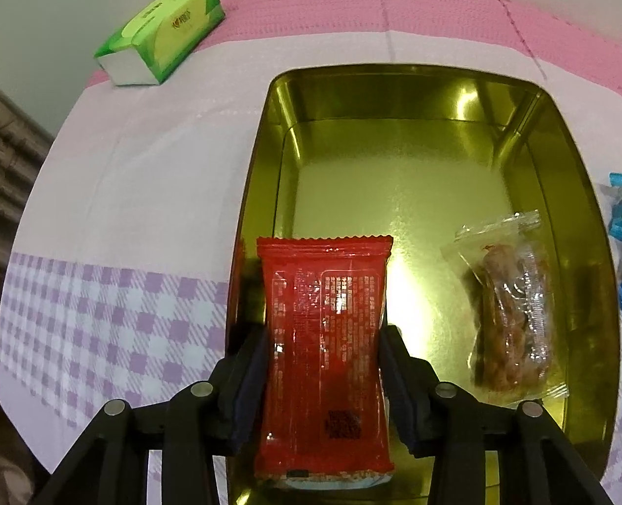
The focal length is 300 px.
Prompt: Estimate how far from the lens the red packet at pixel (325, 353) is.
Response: 116 millimetres.

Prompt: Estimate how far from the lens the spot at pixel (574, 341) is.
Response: 114 millimetres.

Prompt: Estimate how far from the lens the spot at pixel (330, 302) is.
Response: 124 millimetres.

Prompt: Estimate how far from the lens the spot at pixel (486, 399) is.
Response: 126 millimetres.

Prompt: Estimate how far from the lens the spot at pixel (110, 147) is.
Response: 232 millimetres.

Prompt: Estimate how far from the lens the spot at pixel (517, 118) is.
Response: 155 millimetres.

